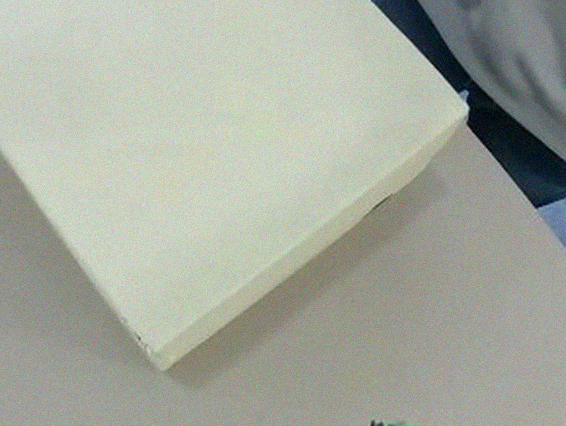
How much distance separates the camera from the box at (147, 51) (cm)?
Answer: Approximately 37 cm
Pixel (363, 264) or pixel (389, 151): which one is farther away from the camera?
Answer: Pixel (363, 264)
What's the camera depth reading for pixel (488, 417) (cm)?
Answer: Approximately 45 cm
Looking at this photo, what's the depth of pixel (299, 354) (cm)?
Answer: Approximately 45 cm
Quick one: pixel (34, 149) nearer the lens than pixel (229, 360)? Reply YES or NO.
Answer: YES
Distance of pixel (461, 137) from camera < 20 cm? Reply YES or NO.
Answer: NO
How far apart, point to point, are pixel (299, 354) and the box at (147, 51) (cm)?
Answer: Approximately 21 cm
